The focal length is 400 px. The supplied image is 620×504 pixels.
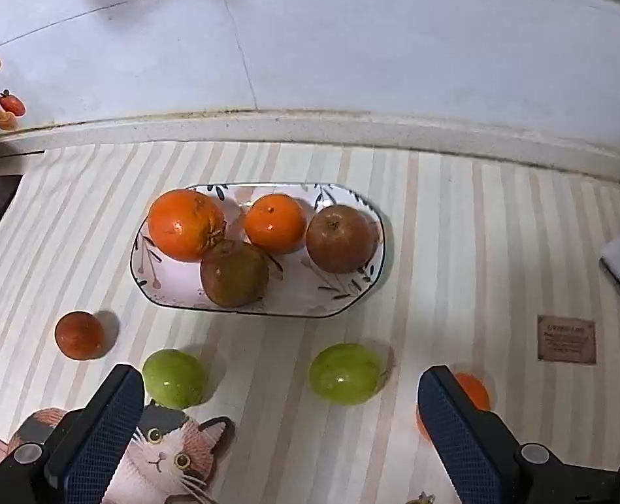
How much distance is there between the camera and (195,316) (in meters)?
0.40

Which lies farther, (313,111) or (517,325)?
(313,111)

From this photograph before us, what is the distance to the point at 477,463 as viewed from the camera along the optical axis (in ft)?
0.25

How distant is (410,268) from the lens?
406 mm

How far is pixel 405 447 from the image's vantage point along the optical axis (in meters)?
0.32

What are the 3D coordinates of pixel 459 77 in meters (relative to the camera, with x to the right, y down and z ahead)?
(0.166, -0.190, 0.394)

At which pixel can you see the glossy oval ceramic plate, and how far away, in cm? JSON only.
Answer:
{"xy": [349, 291], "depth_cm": 38.2}

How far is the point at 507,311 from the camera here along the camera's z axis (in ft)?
1.21

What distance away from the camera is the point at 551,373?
330 millimetres

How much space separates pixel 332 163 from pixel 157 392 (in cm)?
32.8

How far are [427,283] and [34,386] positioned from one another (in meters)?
0.46

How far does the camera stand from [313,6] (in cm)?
35.3

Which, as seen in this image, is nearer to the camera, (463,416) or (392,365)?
(463,416)

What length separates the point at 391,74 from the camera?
412 millimetres

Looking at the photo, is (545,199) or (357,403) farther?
(545,199)

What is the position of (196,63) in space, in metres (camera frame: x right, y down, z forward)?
(-0.133, -0.229, 0.439)

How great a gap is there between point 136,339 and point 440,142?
42.1 centimetres

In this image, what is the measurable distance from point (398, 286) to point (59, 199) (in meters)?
0.50
